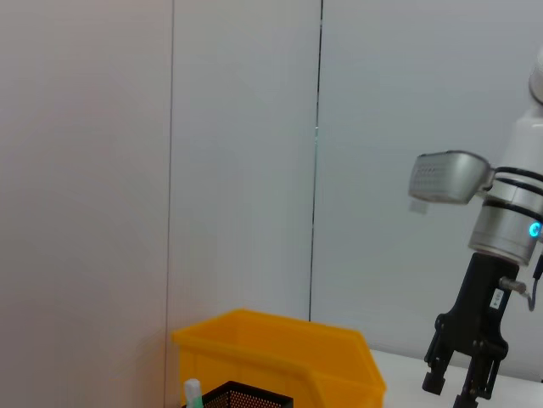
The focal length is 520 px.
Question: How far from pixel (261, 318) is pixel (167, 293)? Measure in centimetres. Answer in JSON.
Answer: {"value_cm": 13.0}

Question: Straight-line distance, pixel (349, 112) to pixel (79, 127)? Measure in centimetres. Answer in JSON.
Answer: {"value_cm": 56.4}

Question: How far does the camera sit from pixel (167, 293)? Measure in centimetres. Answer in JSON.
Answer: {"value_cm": 66.4}

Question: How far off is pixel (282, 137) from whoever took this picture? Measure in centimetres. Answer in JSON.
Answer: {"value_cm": 90.1}

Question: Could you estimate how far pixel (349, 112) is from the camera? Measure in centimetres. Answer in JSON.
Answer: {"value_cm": 97.0}

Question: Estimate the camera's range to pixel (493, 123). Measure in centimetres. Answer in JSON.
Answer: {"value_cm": 86.0}

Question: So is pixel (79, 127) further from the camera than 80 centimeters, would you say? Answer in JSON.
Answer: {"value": false}

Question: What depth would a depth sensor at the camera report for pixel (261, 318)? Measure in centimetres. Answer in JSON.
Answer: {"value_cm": 69.3}

